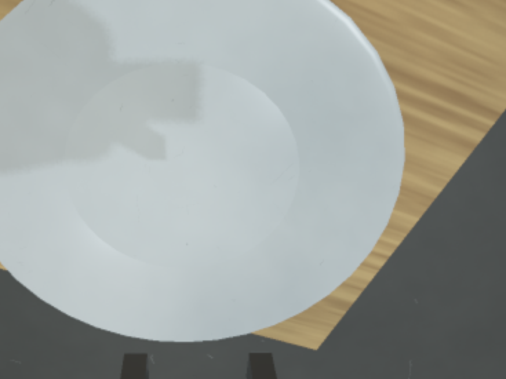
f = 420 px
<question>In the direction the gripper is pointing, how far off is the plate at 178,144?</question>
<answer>100 millimetres.</answer>
